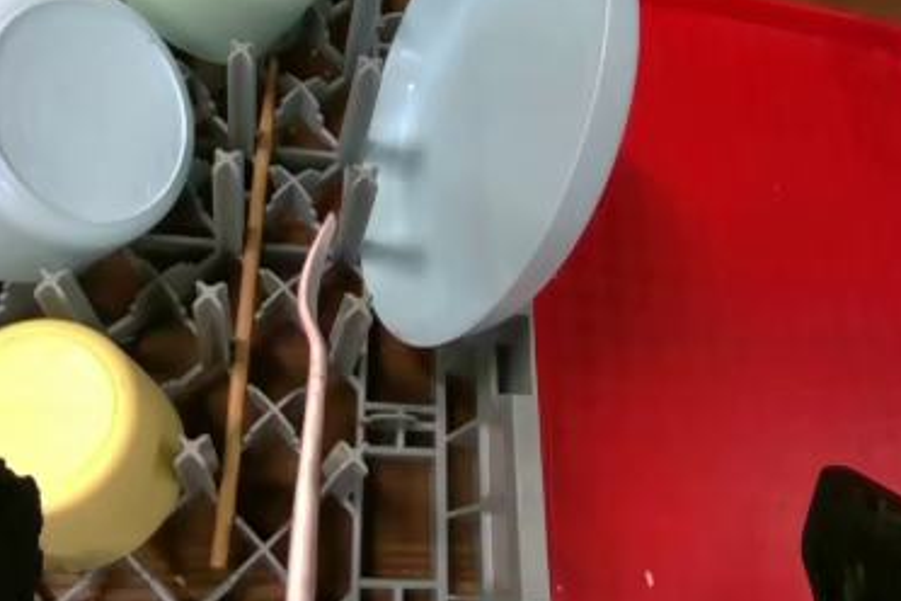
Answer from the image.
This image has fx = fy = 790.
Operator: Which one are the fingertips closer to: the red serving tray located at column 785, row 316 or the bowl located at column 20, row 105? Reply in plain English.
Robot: That would be the bowl.
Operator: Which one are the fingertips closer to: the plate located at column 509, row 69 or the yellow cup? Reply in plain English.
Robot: That would be the yellow cup.
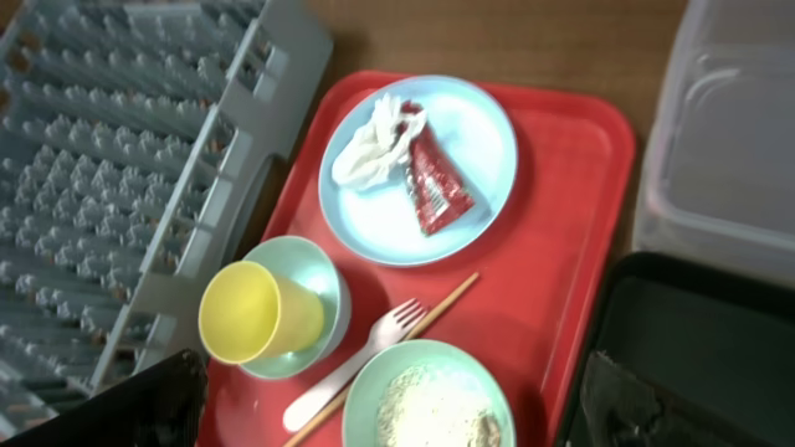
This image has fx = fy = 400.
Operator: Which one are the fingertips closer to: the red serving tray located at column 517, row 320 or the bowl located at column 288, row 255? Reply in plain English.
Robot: That would be the red serving tray.
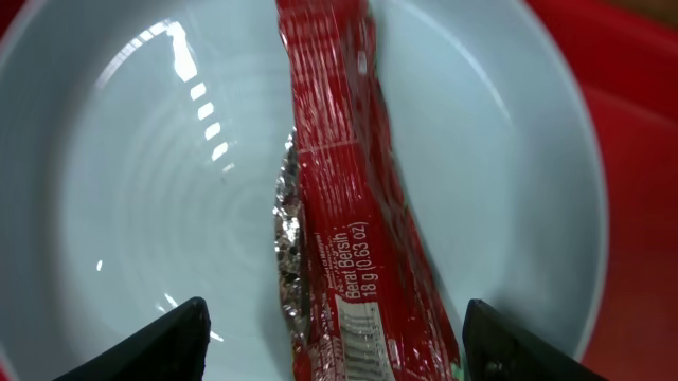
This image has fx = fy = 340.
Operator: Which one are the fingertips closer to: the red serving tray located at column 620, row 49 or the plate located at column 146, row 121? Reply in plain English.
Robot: That would be the plate.
